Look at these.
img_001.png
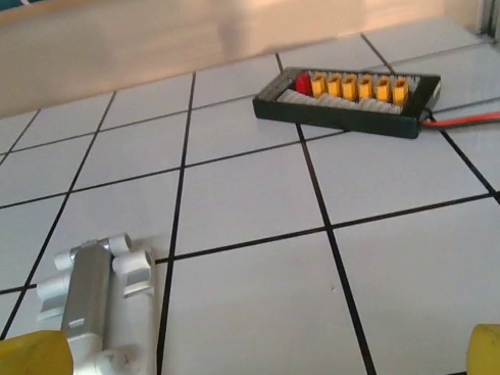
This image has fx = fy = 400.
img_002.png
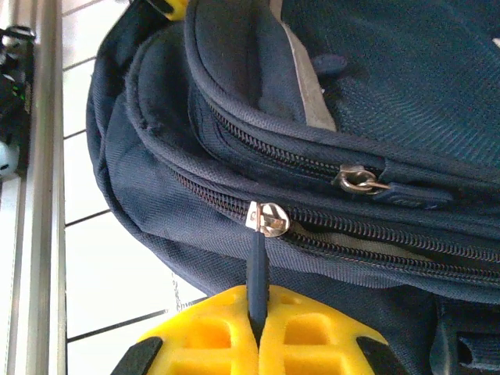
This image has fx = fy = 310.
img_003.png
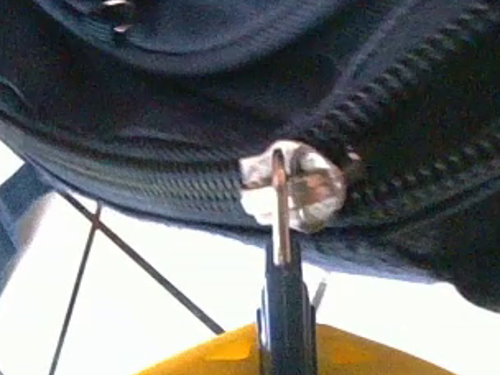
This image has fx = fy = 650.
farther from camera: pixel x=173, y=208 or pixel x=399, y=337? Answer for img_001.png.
pixel x=173, y=208
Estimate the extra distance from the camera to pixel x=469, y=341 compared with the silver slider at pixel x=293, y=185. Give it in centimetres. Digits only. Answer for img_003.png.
6.4
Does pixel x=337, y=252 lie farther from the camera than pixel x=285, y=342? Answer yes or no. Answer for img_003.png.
Yes.
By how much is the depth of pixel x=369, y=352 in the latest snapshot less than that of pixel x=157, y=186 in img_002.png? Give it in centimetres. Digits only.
4.2
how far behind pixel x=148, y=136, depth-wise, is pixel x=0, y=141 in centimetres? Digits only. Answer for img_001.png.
6.8
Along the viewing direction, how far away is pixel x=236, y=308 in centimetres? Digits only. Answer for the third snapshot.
21.1
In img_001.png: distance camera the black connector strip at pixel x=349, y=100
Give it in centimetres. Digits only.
33.0
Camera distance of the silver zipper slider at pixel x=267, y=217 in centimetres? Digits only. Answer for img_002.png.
8.6
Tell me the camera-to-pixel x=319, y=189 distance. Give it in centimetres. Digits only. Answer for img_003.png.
9.7
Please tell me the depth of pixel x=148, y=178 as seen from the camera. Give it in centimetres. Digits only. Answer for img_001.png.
33.1
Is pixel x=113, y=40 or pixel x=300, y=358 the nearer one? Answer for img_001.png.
pixel x=300, y=358
